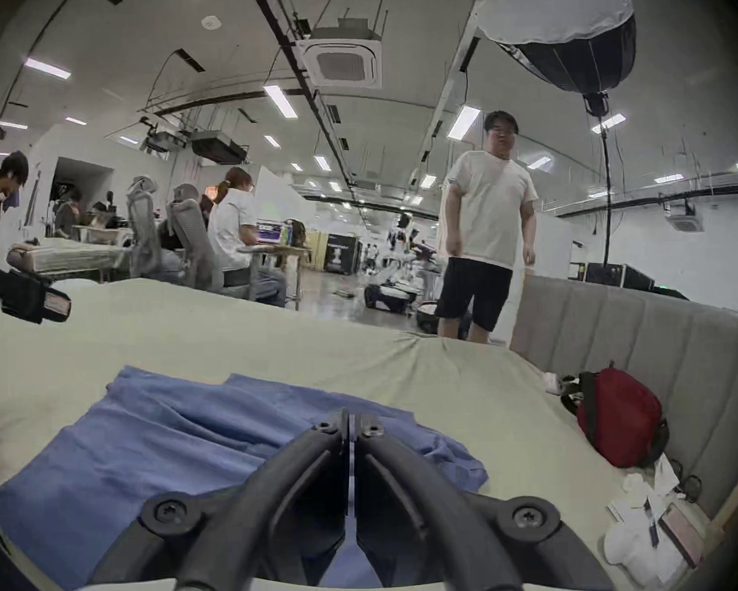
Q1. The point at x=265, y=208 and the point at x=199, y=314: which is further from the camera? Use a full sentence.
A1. When the point at x=265, y=208 and the point at x=199, y=314 are compared by camera distance, the farther is the point at x=265, y=208.

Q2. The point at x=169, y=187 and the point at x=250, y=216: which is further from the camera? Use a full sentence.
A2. When the point at x=169, y=187 and the point at x=250, y=216 are compared by camera distance, the farther is the point at x=169, y=187.

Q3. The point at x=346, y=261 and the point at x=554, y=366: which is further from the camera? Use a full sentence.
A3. When the point at x=346, y=261 and the point at x=554, y=366 are compared by camera distance, the farther is the point at x=346, y=261.

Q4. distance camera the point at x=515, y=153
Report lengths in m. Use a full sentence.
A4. Looking through the camera, the point at x=515, y=153 is about 5.76 m away.

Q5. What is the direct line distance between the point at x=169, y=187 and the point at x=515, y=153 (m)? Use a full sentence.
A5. The estimated distance from the point at x=515, y=153 to the point at x=169, y=187 is 10.09 m.

